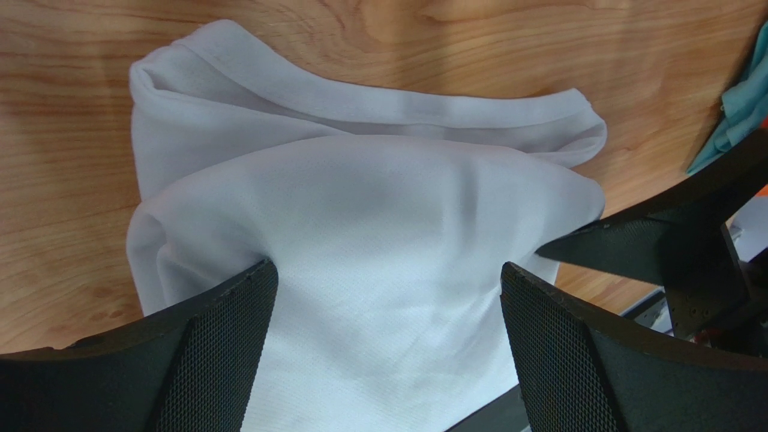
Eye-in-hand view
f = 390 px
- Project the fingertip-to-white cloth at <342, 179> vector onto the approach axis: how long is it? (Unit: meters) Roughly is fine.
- about 0.02 m
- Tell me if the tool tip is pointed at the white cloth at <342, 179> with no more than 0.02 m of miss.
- nope
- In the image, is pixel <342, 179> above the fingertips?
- yep
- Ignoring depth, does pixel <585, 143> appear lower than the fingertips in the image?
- nope
